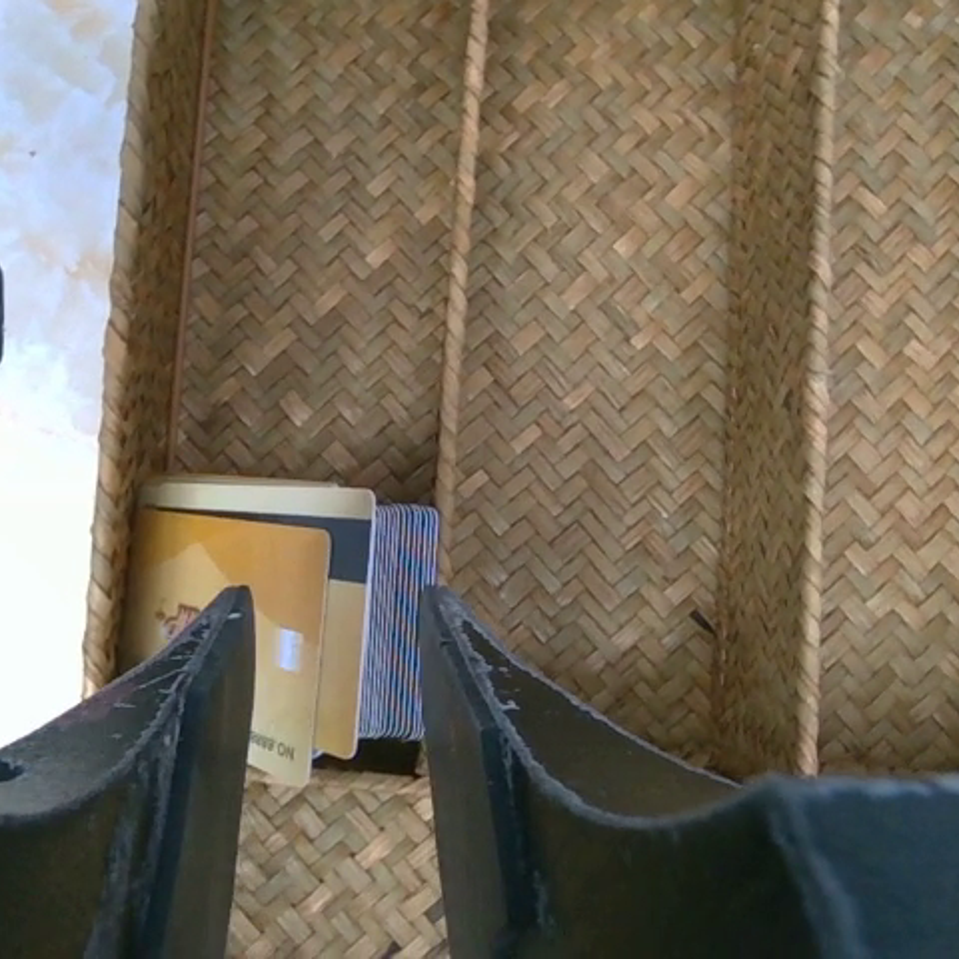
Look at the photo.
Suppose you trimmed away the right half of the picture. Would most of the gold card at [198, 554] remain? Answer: yes
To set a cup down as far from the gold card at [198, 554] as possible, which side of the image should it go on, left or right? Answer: right
